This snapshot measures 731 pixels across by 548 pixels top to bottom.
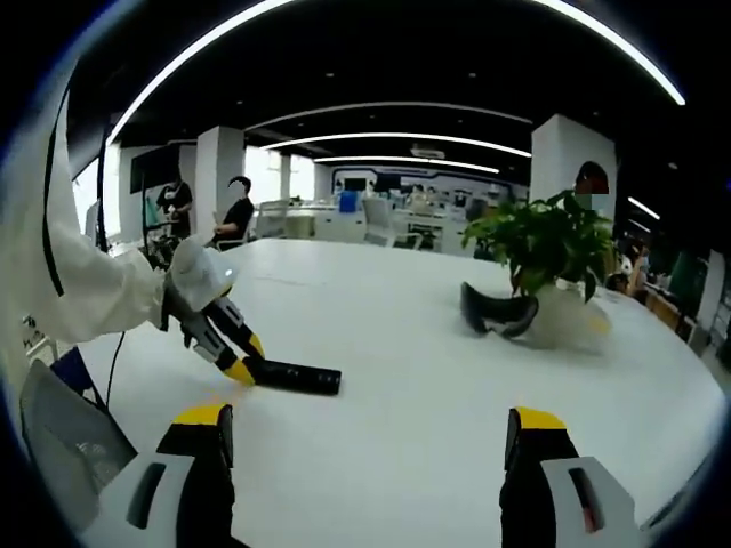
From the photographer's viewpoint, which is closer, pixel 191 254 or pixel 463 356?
pixel 191 254

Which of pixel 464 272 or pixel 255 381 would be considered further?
pixel 464 272

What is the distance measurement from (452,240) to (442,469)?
102.37 inches

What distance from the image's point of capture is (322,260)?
872 millimetres

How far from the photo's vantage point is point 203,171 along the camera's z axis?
2995mm

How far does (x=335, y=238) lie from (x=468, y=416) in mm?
2677

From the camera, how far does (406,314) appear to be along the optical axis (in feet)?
1.681

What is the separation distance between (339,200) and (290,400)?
11.111ft

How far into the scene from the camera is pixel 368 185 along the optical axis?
15.760 ft

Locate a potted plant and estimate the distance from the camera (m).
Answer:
(546, 244), 0.353 m

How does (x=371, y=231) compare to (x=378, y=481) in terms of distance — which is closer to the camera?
(x=378, y=481)

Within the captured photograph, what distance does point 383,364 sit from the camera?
1.172 feet

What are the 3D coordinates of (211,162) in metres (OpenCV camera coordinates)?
(-2.544, -2.174, 2.932)

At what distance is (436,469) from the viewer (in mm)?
192

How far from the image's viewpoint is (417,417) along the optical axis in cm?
26.3

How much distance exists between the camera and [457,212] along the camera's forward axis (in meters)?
3.021

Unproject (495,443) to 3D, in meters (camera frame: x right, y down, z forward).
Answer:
(0.151, 0.175, 0.213)

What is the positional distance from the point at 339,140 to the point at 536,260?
5784 millimetres
